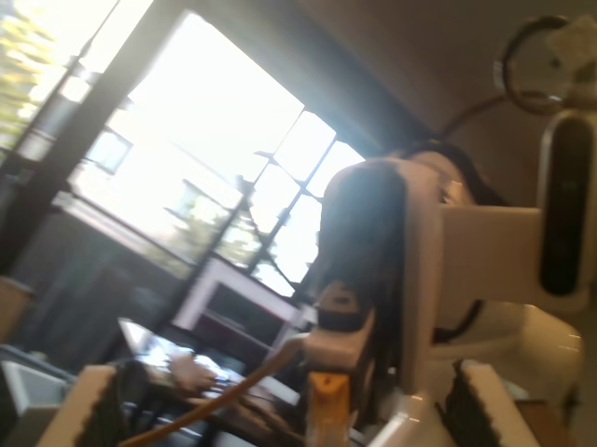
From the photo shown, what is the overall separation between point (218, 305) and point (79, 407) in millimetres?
2142

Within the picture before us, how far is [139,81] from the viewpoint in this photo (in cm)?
274.7

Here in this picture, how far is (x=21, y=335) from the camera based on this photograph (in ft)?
9.361

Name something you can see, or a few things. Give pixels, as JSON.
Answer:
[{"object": "plug", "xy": [326, 406]}]

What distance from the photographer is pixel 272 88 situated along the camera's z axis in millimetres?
3280

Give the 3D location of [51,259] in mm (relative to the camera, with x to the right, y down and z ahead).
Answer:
(-1226, 156, 2838)

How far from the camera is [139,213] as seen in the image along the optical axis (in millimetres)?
3094

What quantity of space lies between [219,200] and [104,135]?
717 mm

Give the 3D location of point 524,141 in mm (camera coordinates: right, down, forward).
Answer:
(1221, -471, 3109)

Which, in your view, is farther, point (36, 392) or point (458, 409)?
point (36, 392)

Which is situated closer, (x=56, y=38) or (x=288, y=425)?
(x=288, y=425)

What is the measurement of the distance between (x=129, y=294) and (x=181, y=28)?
1.435 metres

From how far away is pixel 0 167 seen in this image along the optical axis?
8.380 feet

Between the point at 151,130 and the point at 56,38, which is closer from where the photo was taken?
the point at 56,38

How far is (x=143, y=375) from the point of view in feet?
5.971

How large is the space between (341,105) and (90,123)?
1.360m

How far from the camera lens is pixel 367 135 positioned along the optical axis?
3.338 metres

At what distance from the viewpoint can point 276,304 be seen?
91.53 inches
